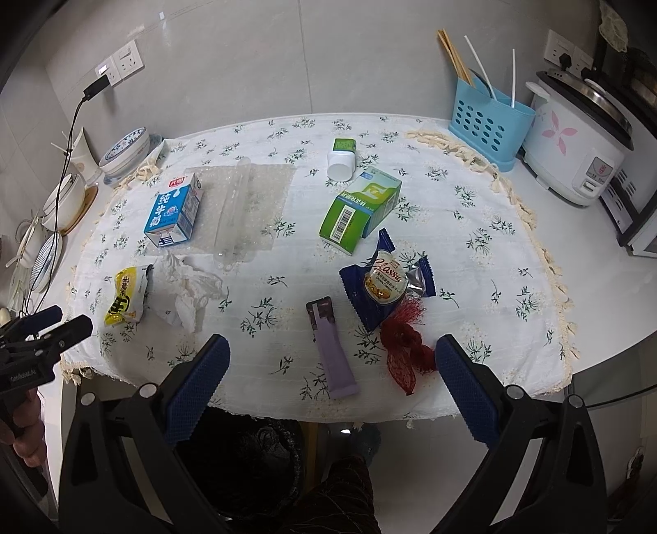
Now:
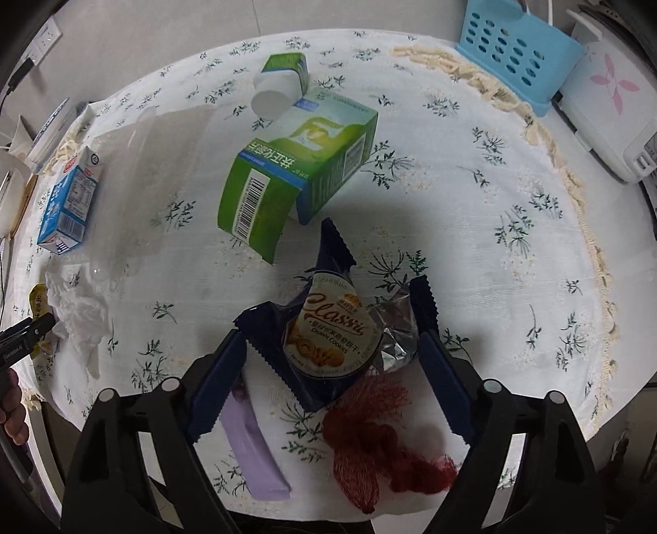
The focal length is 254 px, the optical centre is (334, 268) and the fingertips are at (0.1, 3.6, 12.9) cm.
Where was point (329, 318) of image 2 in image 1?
[385, 271]
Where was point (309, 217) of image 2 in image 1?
[368, 234]
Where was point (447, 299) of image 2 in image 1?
[439, 274]
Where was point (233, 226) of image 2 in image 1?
[331, 233]
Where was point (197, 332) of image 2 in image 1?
[303, 290]
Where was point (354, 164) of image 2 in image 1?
[389, 209]
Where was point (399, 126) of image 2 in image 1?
[411, 188]
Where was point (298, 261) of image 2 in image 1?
[361, 256]
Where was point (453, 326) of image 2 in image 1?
[444, 287]
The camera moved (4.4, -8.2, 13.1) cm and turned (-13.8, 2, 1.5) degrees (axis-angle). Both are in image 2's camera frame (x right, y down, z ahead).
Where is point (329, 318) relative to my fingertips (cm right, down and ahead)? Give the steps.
In image 1: (385, 271)
Lens distortion: small
With the camera's turn undone = (385, 271) rotated by (13.8, -2, -1.5) degrees = (376, 208)
Disparity in y = 208 - 318 = -110 px
Pixels from centre = 208 - 268 = -60 px
Depth = (focal length * move down - pixels from centre * move ahead) / disparity = (254 * (-8.2) - (-60) * 13.1) / (-110) = (-2082.8 - (-786)) / (-110) = -1296.8 / (-110) = 11.8 cm
Right of the camera = (x - centre x) * depth / focal length = (329 - 334) * 11.8 / 254 = -0.2 cm
Down from the camera = (y - centre y) * depth / focal length = (318 - 268) * 11.8 / 254 = 2.3 cm
From the fingertips = (right, down, depth) - fingertips = (-0.2, 2.3, 11.8) - (0.1, 3.6, 12.9) = (-0.3, -1.3, -1.1) cm
Between the fingers? maybe
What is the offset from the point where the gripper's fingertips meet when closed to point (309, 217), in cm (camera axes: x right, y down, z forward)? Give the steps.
In image 1: (368, 234)
Lens distortion: small
With the camera's turn undone = (368, 234) rotated by (13.8, -2, -1.5) degrees = (359, 168)
Disparity in x = 359 - 309 = 50 px
Pixels from centre = 359 - 334 = 25 px
Depth = (focal length * move right - pixels from centre * move ahead) / disparity = (254 * 4.4 - 25 * 13.1) / 50 = (1117.6 - 327.5) / 50 = 790.1 / 50 = 15.8 cm
Right of the camera = (x - centre x) * depth / focal length = (309 - 334) * 15.8 / 254 = -1.6 cm
Down from the camera = (y - centre y) * depth / focal length = (217 - 268) * 15.8 / 254 = -3.2 cm
From the fingertips = (right, down, depth) - fingertips = (-1.6, -3.2, 15.8) - (0.1, 3.6, 12.9) = (-1.7, -6.8, 2.9) cm
Between the fingers? no
